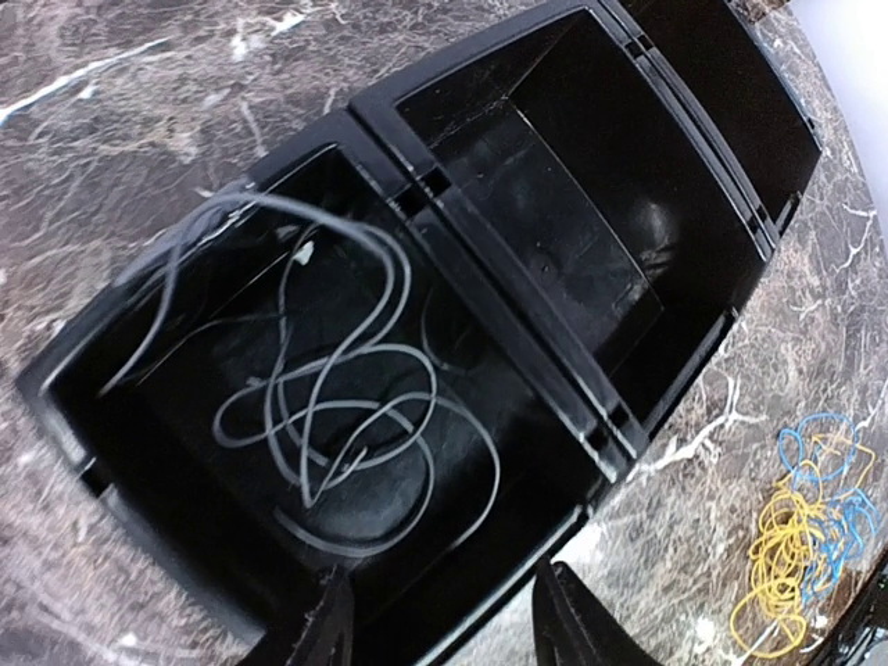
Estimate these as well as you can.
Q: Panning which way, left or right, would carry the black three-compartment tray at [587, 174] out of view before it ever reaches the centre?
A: left
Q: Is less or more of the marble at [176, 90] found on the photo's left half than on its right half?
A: more
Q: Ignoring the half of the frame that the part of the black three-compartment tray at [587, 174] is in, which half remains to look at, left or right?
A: left
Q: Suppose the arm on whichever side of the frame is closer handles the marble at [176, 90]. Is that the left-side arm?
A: yes
